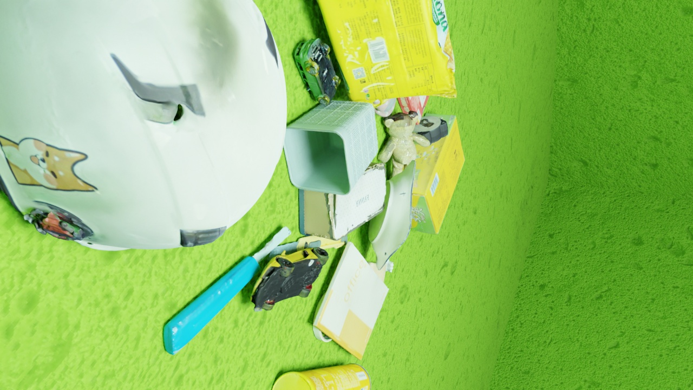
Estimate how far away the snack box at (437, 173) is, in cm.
105.7
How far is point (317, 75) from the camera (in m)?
0.622
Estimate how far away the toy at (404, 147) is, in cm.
91.1
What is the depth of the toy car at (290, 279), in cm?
64.5
